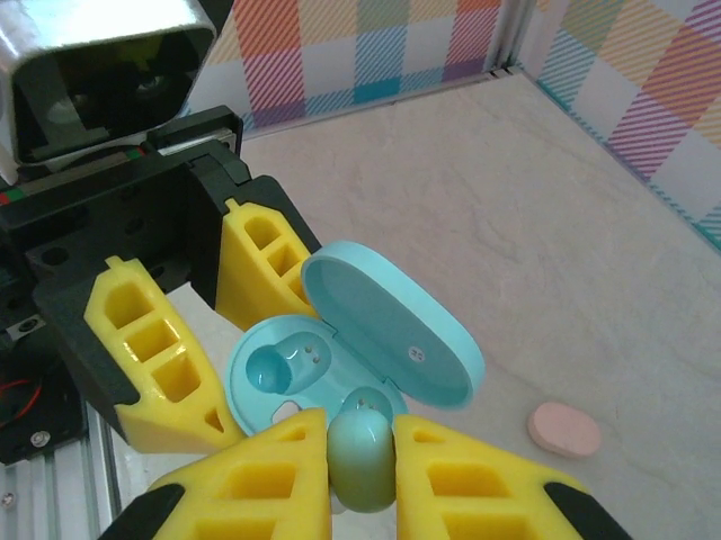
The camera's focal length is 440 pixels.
The camera's distance to the light blue earbud at pixel [361, 460] comes out to 8 cm.
From the lens, the case at pixel [283, 377] is about 13 cm away.
Of the two, the surface at [615, 329] and the surface at [552, 429], the farther is the surface at [615, 329].
Measured from the camera, the surface at [630, 407] is 43 cm away.
In this image, the depth of the surface at [98, 362] is roughly 11 cm.
